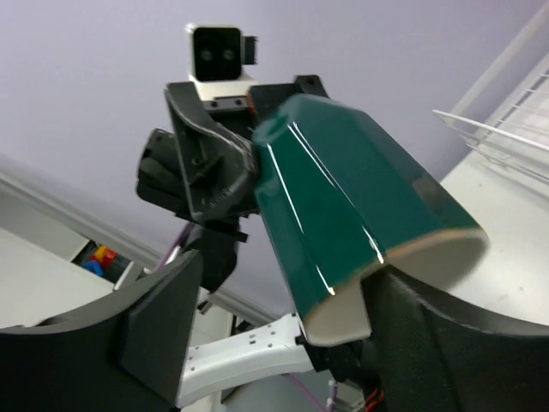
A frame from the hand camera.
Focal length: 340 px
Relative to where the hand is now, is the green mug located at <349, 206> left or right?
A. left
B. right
B
